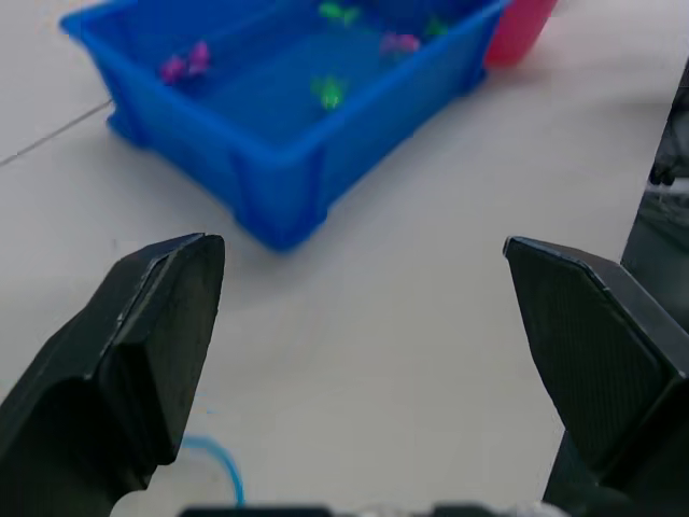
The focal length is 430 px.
How far away does pixel (319,139) sit from the point where this was shot? A rough figure will do. Reply in plain English.
Answer: Depth: 21 centimeters.
depth check: pixel (568,402) beyond pixel (621,243)?
Answer: No
how far is it pixel (586,351) to pixel (120,287)
A rough figure will do. Reply in plain English.
Answer: Somewhere around 8 centimeters.
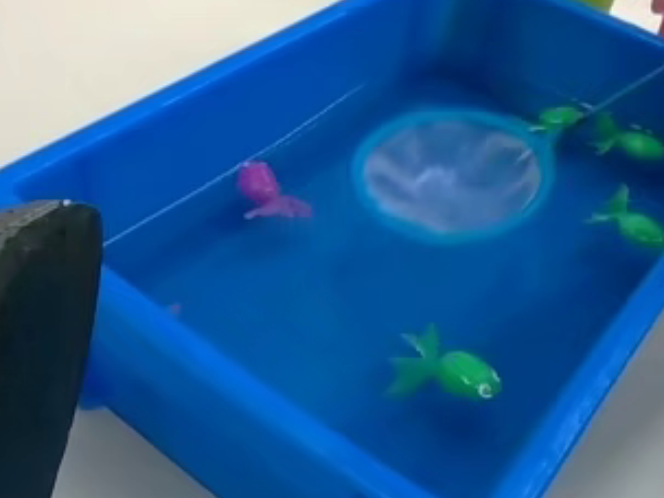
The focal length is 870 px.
How far away does pixel (491,428) sit from the point where this was shot? A rough figure will do. Reply in plain English.
Answer: Depth: 28 centimeters.
depth check: pixel (79,301) beyond pixel (599,82)?
Answer: No
how far is it pixel (599,82) to pixel (38,165)
A rough figure will do. Reply in plain English.
Answer: Somewhere around 24 centimeters.
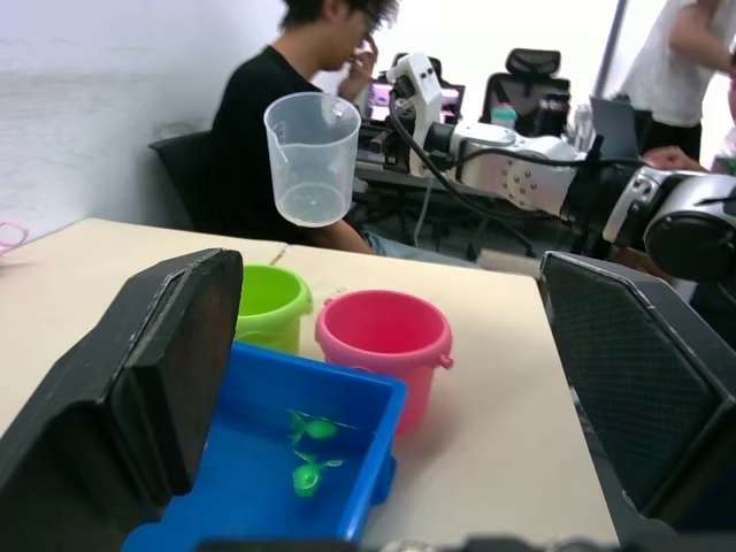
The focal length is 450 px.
How far away does pixel (167,480) sit from the point where this was shot? A rough figure will do. Reply in plain English.
Answer: Depth: 7 centimeters.
depth check: pixel (177,419) beyond pixel (572,327)?
Answer: No
how far is it pixel (270,261) to pixel (572,327)
A rough figure will do. Reply in plain English.
Answer: Somewhere around 61 centimeters.
